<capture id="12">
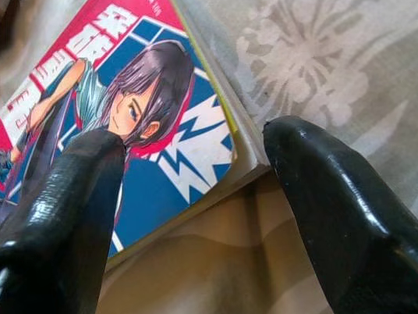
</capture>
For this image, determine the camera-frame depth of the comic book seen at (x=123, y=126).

13 cm

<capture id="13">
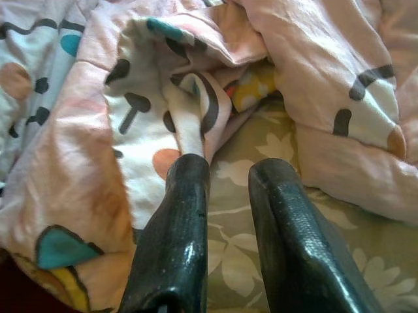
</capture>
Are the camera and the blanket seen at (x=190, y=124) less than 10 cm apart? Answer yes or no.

no

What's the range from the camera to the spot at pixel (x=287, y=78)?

19 cm

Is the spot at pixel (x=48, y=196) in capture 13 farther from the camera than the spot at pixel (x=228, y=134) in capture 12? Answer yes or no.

yes

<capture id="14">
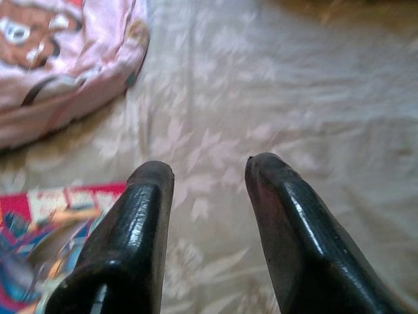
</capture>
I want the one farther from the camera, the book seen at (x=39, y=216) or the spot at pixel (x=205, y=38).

the spot at pixel (x=205, y=38)

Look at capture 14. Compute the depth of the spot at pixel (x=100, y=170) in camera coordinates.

36 cm

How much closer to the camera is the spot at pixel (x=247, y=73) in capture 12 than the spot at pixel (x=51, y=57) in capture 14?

35 cm

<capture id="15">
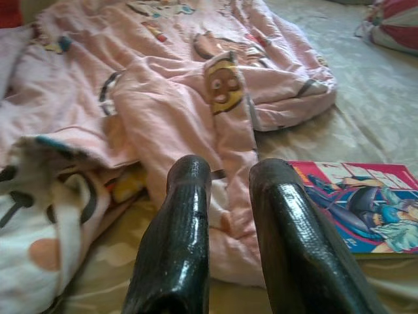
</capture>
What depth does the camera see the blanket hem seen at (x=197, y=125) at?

30 cm

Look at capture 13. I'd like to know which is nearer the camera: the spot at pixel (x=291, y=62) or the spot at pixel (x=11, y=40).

the spot at pixel (x=291, y=62)

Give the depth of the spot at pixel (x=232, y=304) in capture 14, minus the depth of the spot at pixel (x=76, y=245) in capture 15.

5 cm

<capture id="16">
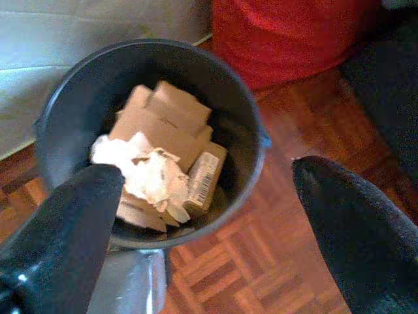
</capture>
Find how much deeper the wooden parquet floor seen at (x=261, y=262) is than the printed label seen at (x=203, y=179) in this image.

19 cm

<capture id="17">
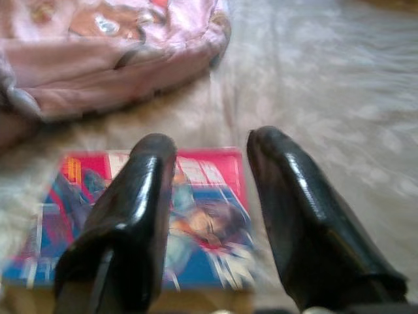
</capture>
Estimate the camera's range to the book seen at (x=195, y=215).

24 cm

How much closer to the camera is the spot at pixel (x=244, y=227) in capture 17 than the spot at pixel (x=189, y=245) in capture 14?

8 cm

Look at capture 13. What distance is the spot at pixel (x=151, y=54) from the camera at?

18 cm

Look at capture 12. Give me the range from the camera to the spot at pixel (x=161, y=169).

11 cm

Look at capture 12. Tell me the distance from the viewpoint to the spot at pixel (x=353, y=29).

9 cm

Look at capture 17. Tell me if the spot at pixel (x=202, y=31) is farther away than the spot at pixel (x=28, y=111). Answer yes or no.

yes

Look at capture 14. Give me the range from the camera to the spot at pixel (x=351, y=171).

38 cm

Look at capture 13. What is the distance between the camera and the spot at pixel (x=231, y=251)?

21 cm

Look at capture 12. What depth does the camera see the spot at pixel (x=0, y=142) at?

20 cm

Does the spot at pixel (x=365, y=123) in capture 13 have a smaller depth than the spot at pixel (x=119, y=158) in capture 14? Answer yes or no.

yes

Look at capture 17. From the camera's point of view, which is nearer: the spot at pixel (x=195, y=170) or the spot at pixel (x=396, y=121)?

the spot at pixel (x=195, y=170)

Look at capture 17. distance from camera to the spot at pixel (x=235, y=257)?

21 cm

